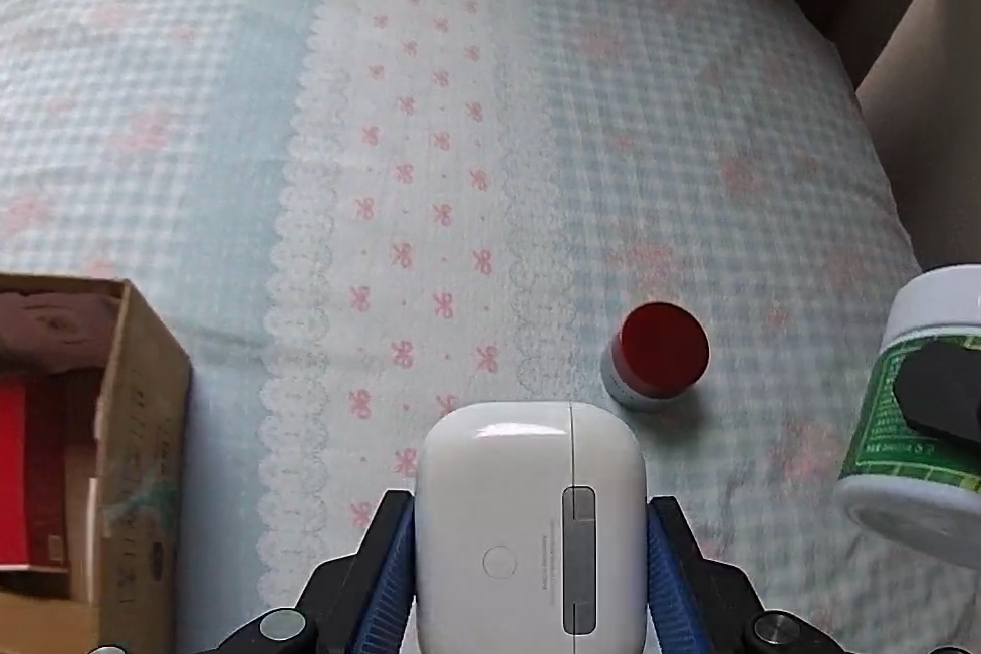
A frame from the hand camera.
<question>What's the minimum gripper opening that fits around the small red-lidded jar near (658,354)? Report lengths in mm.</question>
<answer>A gripper closing on the small red-lidded jar near (658,354) needs an opening of about 65 mm.</answer>
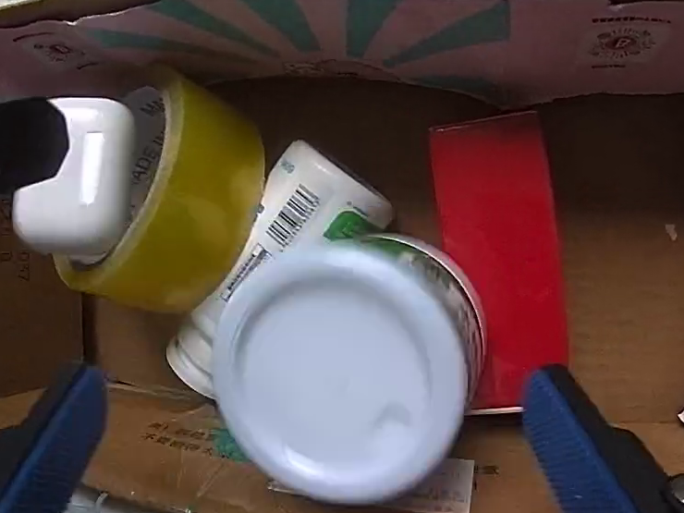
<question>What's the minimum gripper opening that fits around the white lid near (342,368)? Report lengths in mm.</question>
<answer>A gripper closing on the white lid near (342,368) needs an opening of about 68 mm.</answer>
